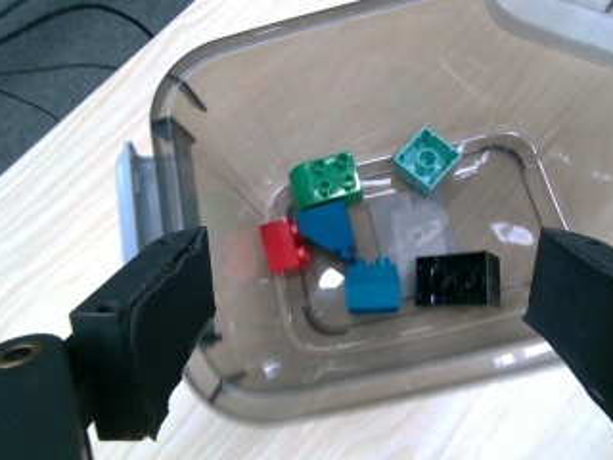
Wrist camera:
Prompt: Which is the more faraway one, point x=476, y=144 or the black brick located at x=456, y=280?
Response: point x=476, y=144

Prompt: Need depth of point x=299, y=248 from the camera. Answer in centimeters. Just the number.
Response: 26.1

Prompt: delta depth point x=470, y=87 vs point x=173, y=321 (centimeters)? Just the number.
Response: 16.8

Prompt: How much distance separates the camera from point x=152, y=217 (centimeters)? Just the number.
Response: 18.3

